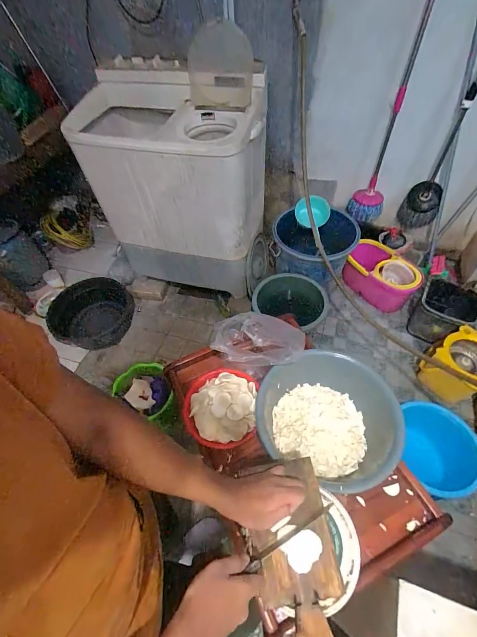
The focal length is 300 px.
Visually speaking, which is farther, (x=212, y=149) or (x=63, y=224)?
(x=63, y=224)

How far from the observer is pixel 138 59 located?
3.461 ft

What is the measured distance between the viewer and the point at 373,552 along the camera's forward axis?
0.621 m

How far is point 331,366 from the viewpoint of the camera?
2.490ft

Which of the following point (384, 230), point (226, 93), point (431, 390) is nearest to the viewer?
point (226, 93)

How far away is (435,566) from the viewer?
1.086 metres

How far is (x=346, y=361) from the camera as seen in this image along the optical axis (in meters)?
0.737

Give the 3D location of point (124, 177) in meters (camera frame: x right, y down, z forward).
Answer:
(-0.445, -0.551, 1.186)

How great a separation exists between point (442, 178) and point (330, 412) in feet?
5.189

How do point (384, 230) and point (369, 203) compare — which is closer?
point (369, 203)

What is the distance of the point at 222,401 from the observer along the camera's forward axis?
2.400 feet

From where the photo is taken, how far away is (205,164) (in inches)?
40.15

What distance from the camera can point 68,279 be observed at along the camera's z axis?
1971mm

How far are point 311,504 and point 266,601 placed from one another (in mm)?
146

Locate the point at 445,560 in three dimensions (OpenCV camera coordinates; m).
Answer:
(0.744, 0.868, 1.085)

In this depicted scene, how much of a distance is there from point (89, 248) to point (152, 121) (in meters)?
0.912

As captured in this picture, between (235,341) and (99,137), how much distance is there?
2.777 feet

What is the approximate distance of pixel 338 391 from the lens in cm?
79.8

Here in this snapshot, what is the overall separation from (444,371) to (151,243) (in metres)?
1.485

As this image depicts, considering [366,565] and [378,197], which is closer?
[366,565]

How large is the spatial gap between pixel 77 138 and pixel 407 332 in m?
1.689

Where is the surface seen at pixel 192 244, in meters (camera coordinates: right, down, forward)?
(-0.212, -0.340, 1.389)

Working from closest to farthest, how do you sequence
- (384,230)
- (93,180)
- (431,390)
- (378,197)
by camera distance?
1. (93,180)
2. (431,390)
3. (378,197)
4. (384,230)
